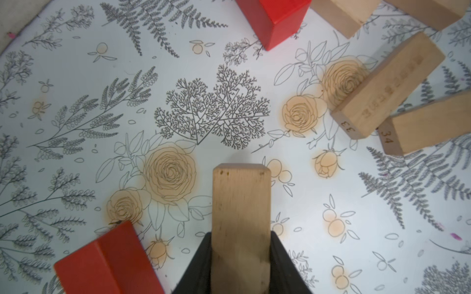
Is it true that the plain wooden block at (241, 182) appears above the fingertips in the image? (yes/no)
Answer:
Yes.
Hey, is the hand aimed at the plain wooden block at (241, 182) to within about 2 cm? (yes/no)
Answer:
No
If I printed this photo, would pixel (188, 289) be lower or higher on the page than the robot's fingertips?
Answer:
In the photo, pixel (188, 289) appears lower than the robot's fingertips.
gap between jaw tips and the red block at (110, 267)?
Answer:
75 mm away.
